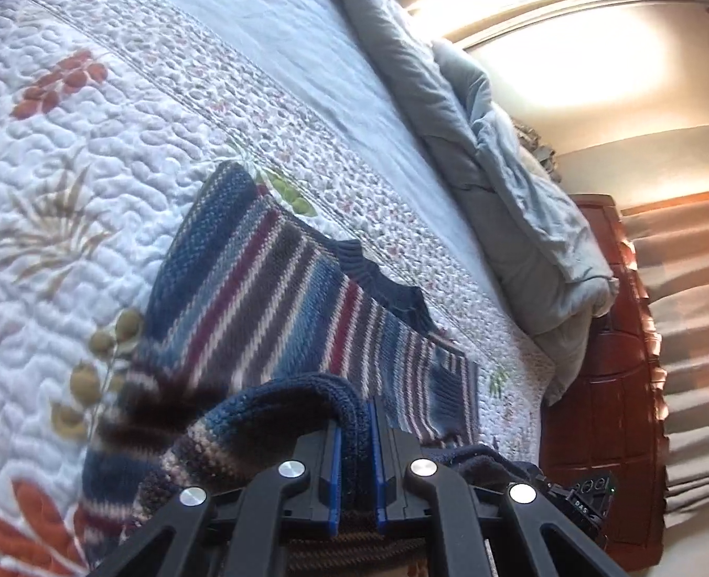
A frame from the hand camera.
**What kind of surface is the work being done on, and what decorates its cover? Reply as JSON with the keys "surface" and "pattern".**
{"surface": "bed", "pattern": "leaves and floral motifs"}

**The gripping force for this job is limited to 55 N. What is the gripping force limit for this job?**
The gripping force limit is 55 N.

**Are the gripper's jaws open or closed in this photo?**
The jaws are nearly closed, with only a narrow gap between them.

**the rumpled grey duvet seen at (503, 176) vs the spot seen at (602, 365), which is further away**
The spot seen at (602, 365).

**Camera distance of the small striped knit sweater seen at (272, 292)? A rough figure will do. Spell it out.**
Twenty-two centimetres.

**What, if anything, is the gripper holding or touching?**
It is pinching part of a striped knit sweater.

